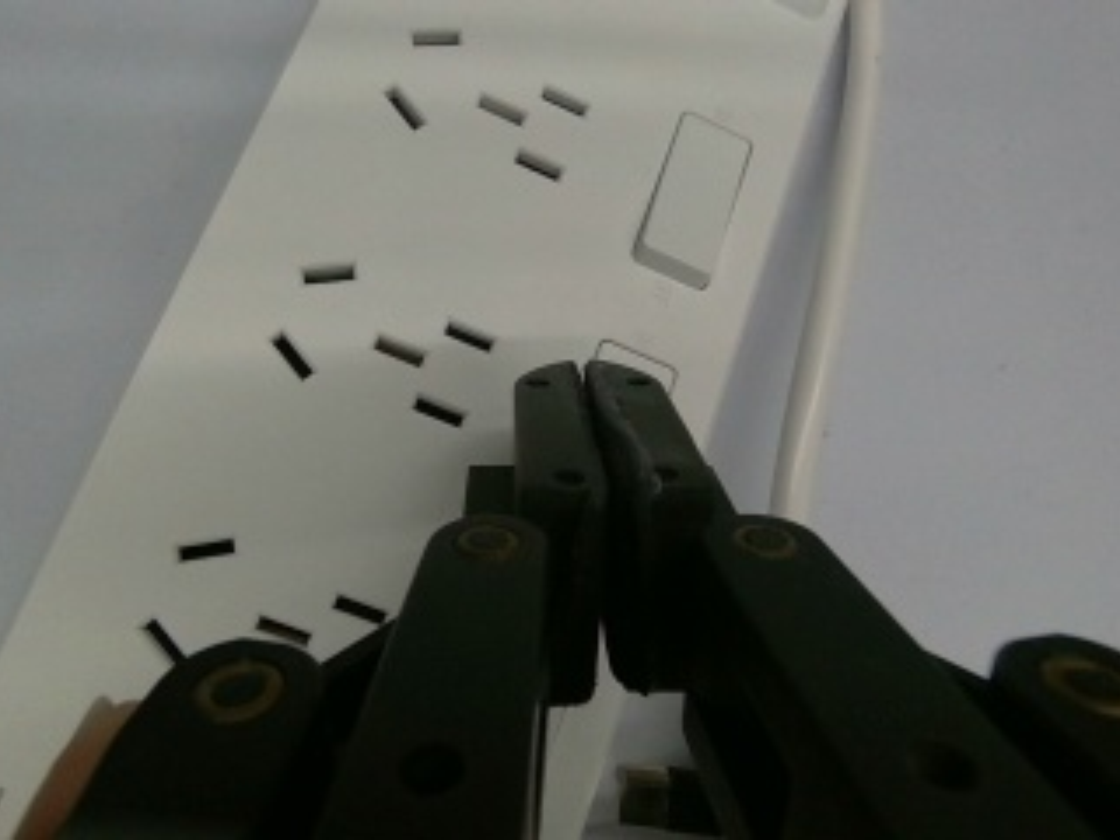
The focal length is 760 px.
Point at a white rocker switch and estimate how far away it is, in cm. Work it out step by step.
Location: (698, 197)
Endpoints: (656, 187), (732, 212)
Span in the image = sqrt((732 - 656)**2 + (212 - 187)**2) = 80 px
Physical span ~ 1.4 cm
Distance from the camera = focal length * physical span / span in the image = 760 * 1.4 / 80 = 13.3 cm
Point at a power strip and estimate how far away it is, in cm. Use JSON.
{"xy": [313, 404], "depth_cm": 11.2}
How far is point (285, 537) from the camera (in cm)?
10.9
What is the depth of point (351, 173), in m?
0.119
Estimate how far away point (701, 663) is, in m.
0.077
